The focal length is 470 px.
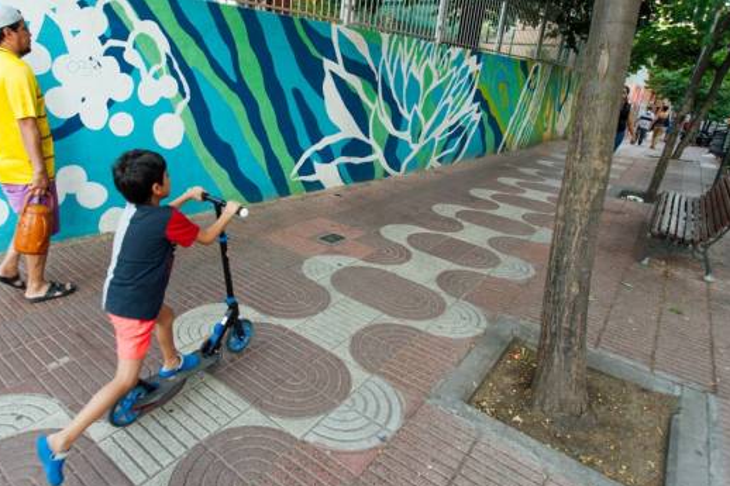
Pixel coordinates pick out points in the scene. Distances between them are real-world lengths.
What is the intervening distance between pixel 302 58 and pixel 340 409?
4.67 meters

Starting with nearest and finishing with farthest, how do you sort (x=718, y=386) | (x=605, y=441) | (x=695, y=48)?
1. (x=605, y=441)
2. (x=718, y=386)
3. (x=695, y=48)

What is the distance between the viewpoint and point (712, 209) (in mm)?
5571

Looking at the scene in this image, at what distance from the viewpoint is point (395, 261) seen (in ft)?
15.9

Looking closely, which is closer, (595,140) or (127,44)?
(595,140)

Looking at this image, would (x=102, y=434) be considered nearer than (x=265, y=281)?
Yes

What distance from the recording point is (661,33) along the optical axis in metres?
12.8

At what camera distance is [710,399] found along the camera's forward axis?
129 inches

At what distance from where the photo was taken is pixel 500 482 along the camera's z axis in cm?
240

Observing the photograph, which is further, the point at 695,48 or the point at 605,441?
the point at 695,48

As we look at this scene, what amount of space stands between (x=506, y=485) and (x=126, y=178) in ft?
7.47

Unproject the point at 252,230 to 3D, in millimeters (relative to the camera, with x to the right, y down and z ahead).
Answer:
(-1257, -147, 5176)

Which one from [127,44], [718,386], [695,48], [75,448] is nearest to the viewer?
[75,448]

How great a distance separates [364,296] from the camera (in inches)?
158

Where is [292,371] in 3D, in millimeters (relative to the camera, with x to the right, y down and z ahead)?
(-462, 796, 2965)

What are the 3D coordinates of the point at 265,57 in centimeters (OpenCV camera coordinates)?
(-119, -222, 547)

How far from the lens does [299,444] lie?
7.96 feet

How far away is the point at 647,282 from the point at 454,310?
2430mm

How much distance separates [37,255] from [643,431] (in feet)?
13.3

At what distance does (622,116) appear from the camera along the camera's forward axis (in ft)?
43.5

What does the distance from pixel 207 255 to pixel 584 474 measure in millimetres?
3328

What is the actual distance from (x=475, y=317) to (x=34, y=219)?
3336 mm

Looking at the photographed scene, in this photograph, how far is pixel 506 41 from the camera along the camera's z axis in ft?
37.1
